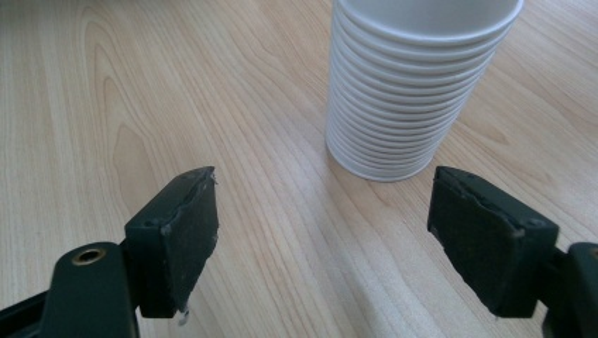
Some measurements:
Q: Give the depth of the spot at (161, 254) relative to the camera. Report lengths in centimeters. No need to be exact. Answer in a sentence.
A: The spot at (161, 254) lies at roughly 7 cm from the camera.
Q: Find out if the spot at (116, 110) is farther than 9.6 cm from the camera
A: yes
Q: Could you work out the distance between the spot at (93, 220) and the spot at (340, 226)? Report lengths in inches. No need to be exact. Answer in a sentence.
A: The straight-line distance between the spot at (93, 220) and the spot at (340, 226) is 6 in.
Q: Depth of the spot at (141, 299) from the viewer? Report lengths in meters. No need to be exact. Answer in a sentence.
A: The spot at (141, 299) sits 0.07 m from the camera.
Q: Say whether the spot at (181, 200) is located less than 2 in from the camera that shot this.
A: no
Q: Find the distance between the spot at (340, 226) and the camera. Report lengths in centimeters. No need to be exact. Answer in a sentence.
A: The estimated depth of the spot at (340, 226) from the camera is 18 cm.
